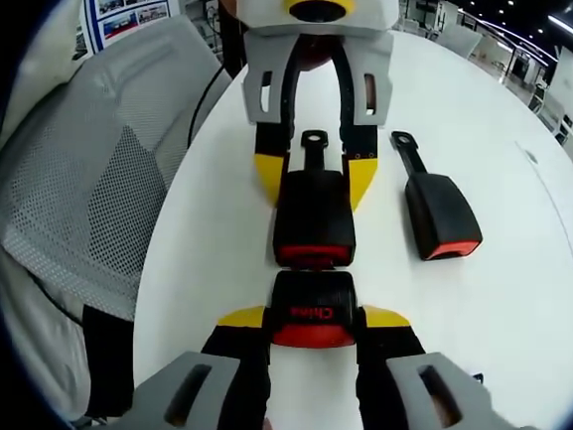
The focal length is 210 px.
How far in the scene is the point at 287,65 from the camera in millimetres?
102

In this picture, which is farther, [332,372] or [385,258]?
[385,258]

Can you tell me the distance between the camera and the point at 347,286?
0.372 ft

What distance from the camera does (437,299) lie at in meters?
0.116

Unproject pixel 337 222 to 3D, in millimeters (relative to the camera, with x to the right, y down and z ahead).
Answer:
(31, 5, 128)

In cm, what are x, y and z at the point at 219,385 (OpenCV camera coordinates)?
(-2.1, 5.1, 4.5)

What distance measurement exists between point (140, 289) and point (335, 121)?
0.901 ft

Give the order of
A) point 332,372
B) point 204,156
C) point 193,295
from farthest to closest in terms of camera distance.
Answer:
point 204,156
point 193,295
point 332,372

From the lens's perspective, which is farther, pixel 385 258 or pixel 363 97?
pixel 385 258

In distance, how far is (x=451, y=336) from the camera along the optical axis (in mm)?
98

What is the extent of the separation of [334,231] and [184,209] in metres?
0.139

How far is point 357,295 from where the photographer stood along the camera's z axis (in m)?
0.128

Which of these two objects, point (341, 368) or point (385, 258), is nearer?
point (341, 368)

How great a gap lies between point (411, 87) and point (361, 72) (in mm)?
337

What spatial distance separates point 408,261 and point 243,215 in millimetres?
136

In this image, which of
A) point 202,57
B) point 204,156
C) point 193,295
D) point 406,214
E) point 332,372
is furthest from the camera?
point 202,57

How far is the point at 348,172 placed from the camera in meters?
0.141

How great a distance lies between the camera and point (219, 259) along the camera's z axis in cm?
15.1

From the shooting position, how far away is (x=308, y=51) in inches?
4.27

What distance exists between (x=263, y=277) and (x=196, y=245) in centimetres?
6.3

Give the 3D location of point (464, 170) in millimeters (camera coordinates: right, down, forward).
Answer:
(213, -56, 184)

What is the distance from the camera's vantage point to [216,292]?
0.137 meters

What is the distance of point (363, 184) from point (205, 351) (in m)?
0.140
